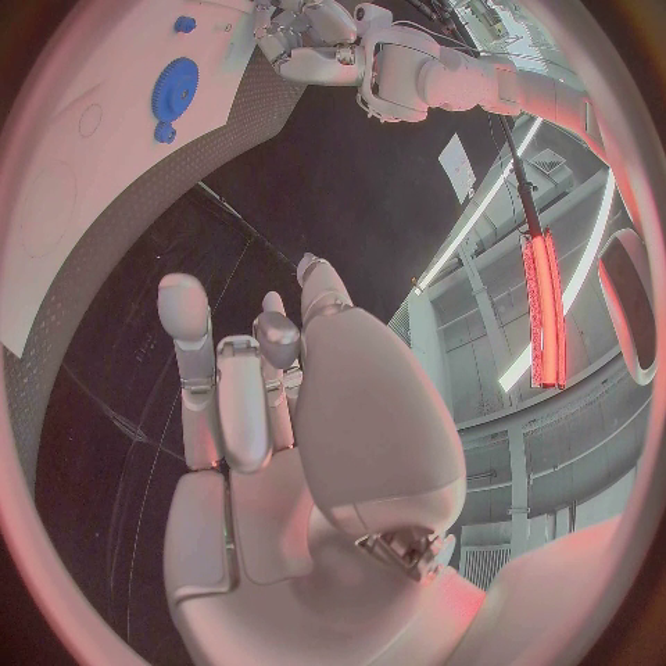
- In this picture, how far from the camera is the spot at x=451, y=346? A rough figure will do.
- 288 centimetres.
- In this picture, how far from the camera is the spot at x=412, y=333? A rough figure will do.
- 215 centimetres.
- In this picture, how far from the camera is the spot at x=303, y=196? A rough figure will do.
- 80 centimetres.
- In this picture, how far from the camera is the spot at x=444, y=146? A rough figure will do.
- 72 centimetres.
